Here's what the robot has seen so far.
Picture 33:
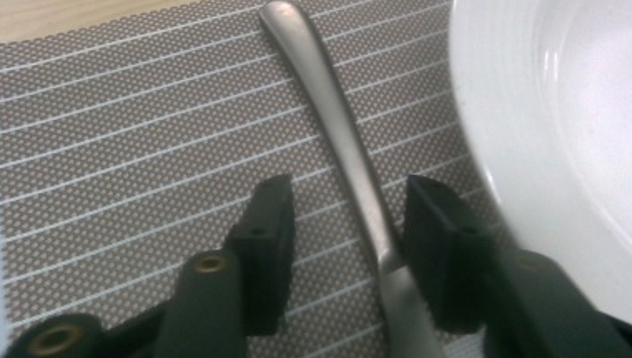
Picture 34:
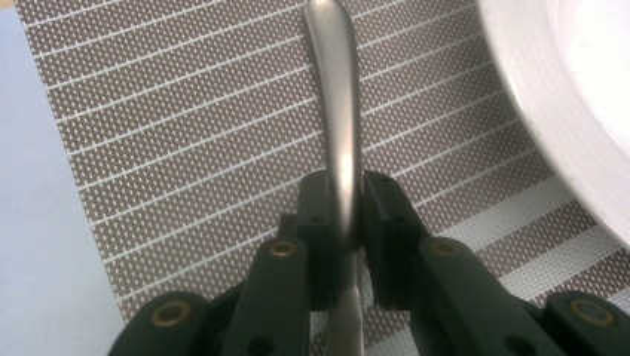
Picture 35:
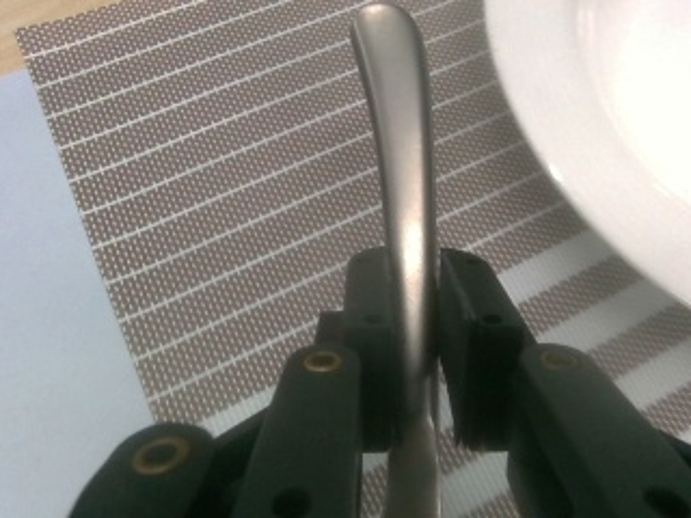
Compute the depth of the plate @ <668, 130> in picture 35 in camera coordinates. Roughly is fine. 15 centimetres
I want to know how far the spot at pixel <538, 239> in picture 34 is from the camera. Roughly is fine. 11 centimetres
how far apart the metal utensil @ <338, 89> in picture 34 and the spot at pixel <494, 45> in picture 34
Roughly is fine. 5 centimetres
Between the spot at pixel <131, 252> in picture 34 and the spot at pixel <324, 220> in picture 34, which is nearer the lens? The spot at pixel <324, 220> in picture 34
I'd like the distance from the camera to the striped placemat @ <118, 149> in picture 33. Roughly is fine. 12 centimetres
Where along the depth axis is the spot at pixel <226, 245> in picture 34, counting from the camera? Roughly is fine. 11 centimetres
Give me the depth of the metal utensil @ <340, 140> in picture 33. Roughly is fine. 12 centimetres
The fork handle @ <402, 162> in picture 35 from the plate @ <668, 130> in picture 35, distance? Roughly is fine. 12 centimetres
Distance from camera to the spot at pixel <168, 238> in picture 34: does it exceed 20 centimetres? No
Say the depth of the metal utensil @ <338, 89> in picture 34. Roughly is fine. 11 centimetres
